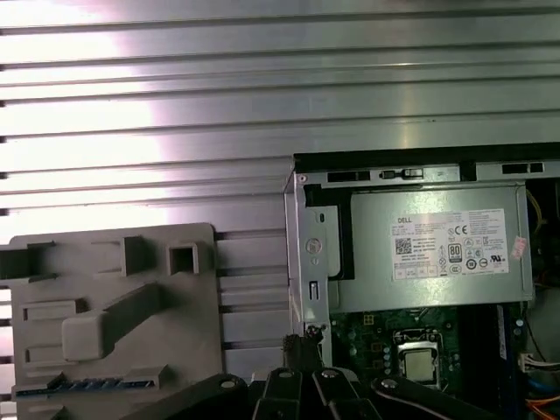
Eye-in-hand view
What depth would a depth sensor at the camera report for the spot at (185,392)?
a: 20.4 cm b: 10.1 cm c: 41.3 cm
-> b
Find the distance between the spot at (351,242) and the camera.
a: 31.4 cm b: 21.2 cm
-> b
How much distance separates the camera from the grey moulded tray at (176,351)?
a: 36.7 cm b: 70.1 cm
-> a
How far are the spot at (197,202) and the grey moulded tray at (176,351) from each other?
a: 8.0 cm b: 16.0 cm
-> b
